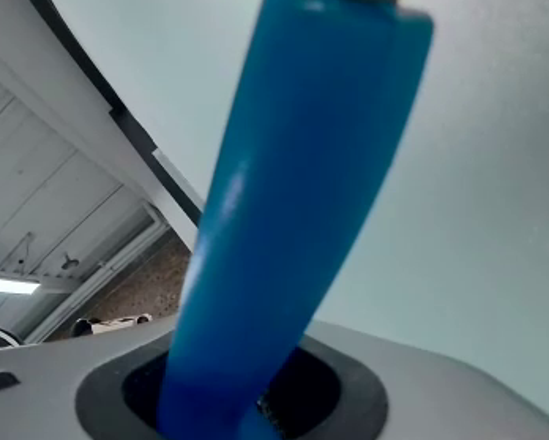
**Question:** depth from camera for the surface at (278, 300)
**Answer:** 2.0 in.

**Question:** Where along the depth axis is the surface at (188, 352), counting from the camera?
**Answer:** 2.2 in.

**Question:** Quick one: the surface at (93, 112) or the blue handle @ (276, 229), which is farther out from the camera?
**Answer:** The surface at (93, 112).

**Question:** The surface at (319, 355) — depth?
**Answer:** 3.0 in.

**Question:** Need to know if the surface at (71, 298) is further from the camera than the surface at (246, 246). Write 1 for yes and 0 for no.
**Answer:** 1

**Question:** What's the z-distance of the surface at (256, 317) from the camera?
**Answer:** 2.0 in.

